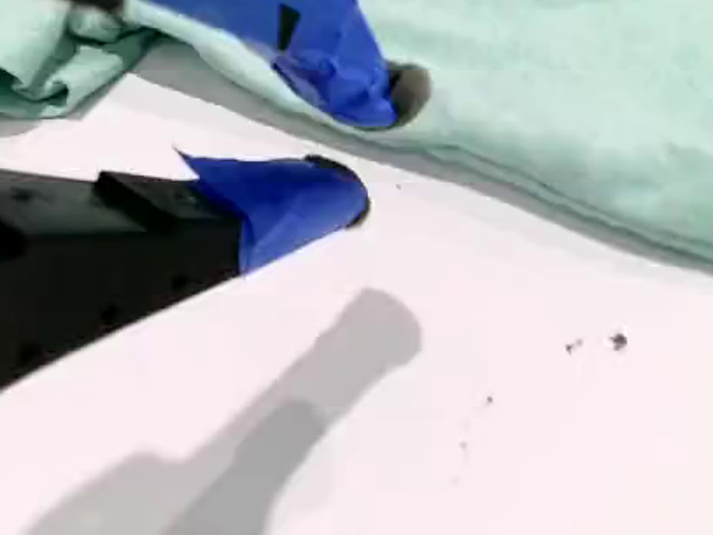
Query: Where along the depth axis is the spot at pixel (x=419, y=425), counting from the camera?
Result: 5.4 inches
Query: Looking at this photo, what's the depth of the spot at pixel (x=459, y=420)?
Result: 5.4 inches
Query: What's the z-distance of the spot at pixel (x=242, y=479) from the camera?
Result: 5.6 inches
